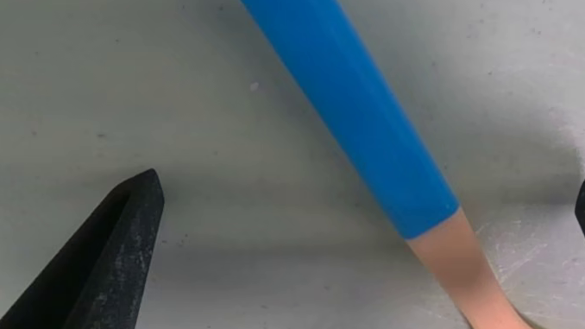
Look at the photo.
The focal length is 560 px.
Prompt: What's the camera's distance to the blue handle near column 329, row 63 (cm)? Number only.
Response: 10.1

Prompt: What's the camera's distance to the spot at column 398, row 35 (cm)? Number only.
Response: 11.7

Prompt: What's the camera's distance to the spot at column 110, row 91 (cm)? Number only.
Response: 12.1

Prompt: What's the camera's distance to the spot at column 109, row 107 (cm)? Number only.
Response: 12.2

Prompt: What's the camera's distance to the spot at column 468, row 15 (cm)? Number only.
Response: 11.6

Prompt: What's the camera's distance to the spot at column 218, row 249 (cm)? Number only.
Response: 13.0

